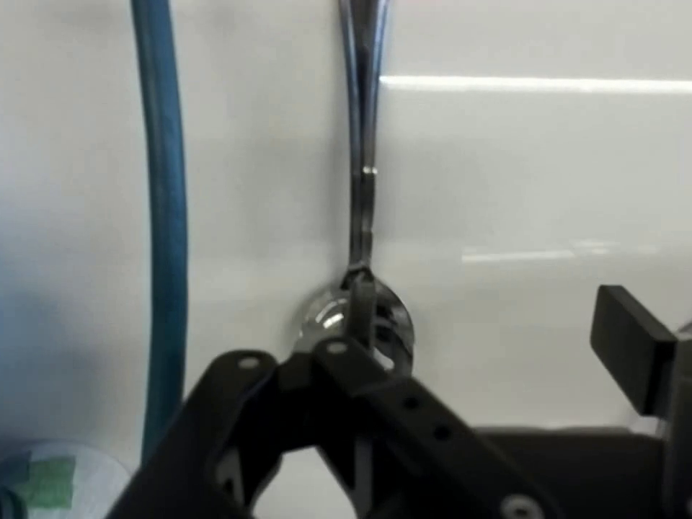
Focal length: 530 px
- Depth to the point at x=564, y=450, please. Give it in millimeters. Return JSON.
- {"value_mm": 88}
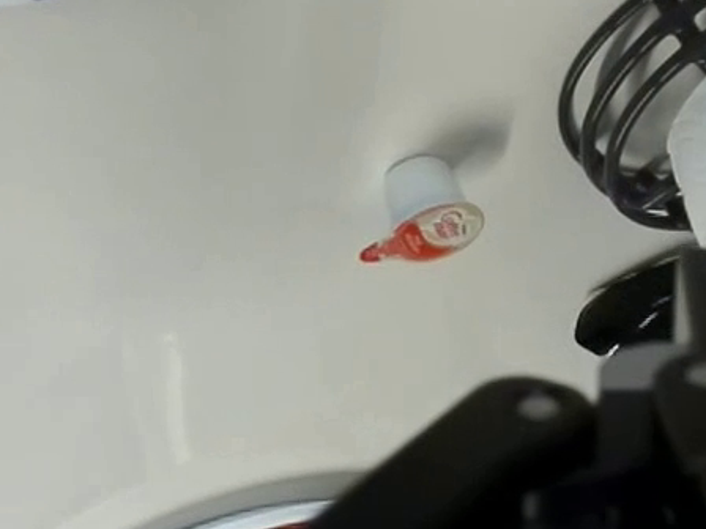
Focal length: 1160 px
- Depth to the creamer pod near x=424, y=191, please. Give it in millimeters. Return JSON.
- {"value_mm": 439}
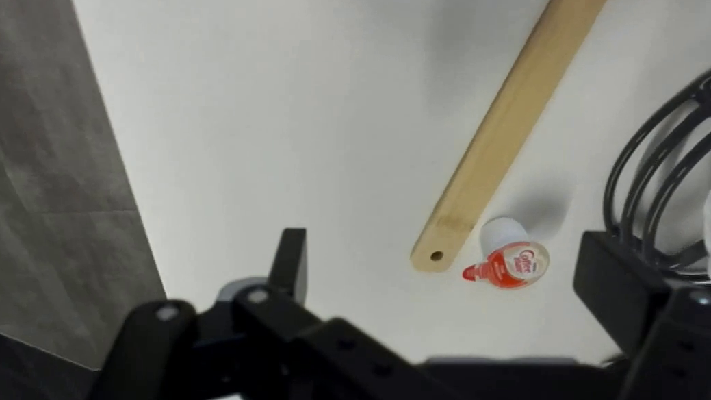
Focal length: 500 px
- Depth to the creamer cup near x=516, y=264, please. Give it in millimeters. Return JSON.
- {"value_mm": 268}
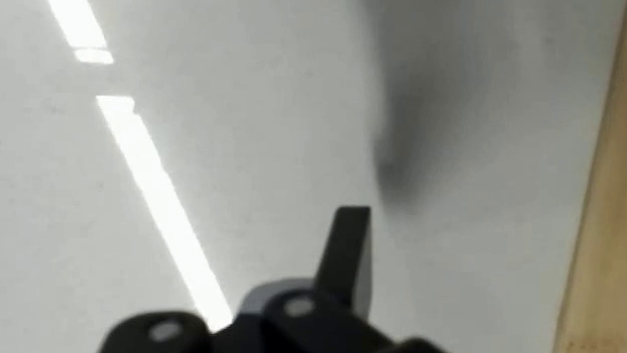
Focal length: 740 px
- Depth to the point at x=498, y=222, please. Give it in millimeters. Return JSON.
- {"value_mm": 165}
